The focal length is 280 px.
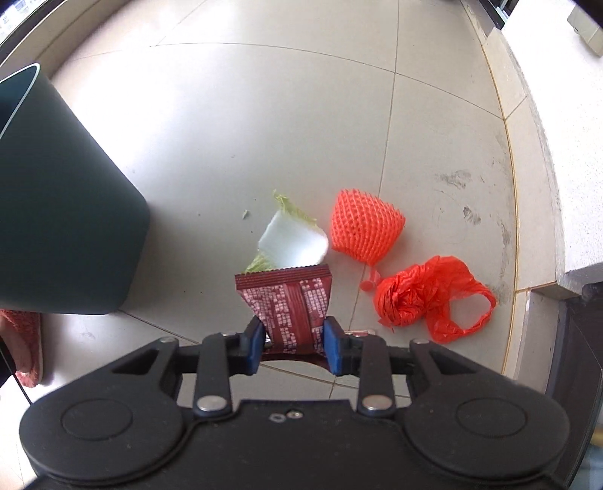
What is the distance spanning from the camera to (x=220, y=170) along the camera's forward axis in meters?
0.389

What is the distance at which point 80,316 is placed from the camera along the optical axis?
0.334 metres

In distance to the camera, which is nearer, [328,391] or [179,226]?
[328,391]

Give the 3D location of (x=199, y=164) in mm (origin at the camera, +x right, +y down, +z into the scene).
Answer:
(-145, -137, 392)

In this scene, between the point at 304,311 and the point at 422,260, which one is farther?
the point at 422,260

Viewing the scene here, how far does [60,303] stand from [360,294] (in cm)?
35.6

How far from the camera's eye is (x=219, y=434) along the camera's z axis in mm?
47

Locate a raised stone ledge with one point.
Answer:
[580, 226]

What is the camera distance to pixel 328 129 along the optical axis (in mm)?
411

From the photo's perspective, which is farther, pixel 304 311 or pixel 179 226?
pixel 179 226

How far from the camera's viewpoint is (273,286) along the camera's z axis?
0.410ft

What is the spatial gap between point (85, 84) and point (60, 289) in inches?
24.25

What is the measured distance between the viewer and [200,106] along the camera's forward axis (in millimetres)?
422

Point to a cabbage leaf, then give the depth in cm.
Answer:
[292, 245], 34.8 cm

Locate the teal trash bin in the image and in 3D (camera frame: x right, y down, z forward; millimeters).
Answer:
(64, 226), at (-211, -27, 193)

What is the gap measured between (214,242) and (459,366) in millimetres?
335

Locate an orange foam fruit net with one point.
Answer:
[364,230]

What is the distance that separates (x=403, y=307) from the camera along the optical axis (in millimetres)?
312

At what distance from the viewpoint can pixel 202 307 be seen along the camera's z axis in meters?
0.343

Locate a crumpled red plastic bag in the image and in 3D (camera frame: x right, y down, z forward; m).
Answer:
(426, 298), at (0.158, 0.051, 0.314)

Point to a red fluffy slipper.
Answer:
[26,339]

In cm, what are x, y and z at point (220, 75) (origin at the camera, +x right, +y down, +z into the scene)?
(-14.3, -34.2, 44.4)

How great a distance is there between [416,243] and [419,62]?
0.440 metres
